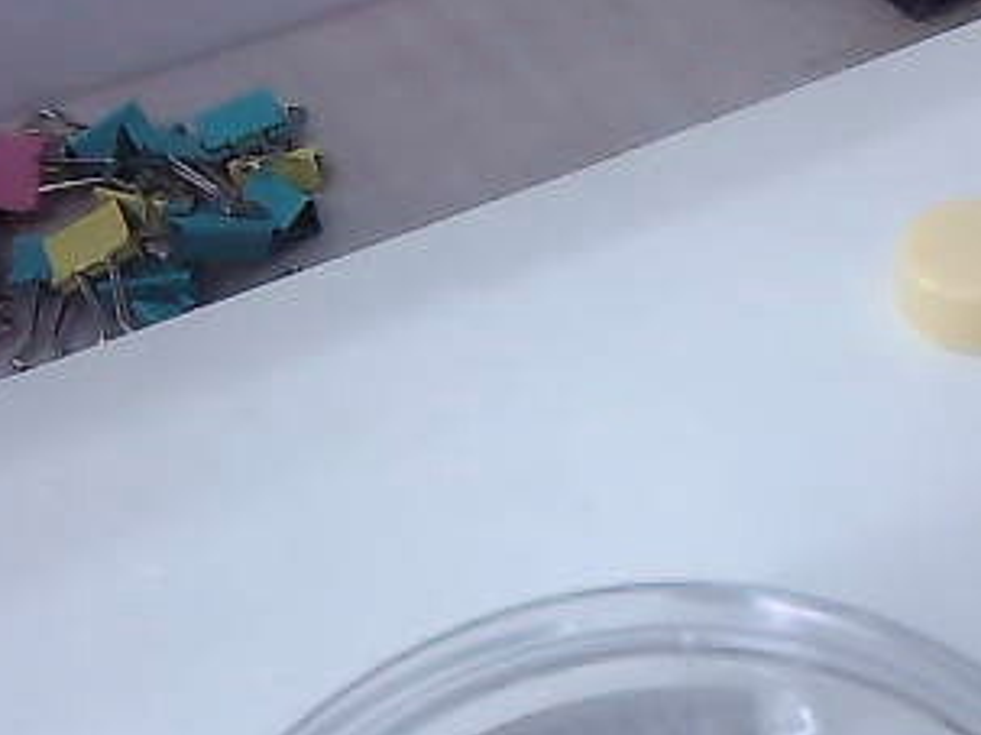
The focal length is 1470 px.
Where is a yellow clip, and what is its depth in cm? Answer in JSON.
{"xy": [98, 237], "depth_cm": 40.8}
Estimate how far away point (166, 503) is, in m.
0.276
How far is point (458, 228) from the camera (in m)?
0.330
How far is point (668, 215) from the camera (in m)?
0.325
